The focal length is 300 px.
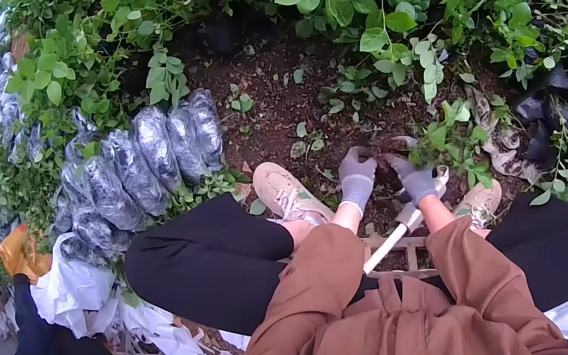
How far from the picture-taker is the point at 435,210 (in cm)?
46.5

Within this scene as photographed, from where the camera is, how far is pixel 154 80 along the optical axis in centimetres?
55.8

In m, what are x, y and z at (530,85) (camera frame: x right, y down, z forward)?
(0.564, -0.214, 0.484)

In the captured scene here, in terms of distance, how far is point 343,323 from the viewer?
28.9cm

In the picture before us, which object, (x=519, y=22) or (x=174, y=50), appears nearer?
(x=519, y=22)

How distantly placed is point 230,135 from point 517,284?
2.200 feet

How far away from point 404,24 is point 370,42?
0.06m

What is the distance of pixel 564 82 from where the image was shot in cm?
40.6

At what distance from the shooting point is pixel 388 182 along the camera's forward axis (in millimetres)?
659

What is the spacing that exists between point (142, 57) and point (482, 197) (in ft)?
2.80

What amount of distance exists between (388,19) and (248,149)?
17.59 inches

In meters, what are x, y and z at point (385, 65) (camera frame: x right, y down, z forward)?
(0.190, -0.218, 0.518)

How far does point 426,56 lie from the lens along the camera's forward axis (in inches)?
18.45

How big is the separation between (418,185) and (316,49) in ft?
1.32

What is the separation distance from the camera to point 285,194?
2.162 feet

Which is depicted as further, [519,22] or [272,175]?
[272,175]

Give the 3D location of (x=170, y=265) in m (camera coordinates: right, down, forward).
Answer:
(-0.166, 0.124, 0.388)

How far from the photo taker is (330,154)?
2.210 feet

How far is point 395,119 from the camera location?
2.061 ft

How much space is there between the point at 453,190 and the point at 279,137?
444mm
